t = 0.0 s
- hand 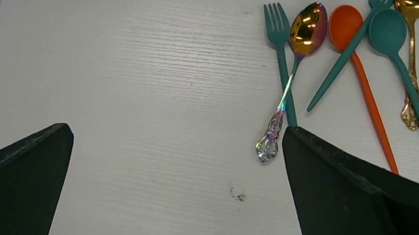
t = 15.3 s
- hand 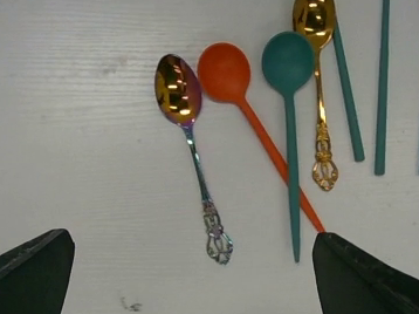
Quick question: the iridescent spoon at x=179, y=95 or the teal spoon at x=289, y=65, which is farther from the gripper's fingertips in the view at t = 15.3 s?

teal spoon

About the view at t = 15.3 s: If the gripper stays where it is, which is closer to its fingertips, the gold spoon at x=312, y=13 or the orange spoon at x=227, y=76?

orange spoon

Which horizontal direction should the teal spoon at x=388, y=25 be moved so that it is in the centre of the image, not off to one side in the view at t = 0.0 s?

left

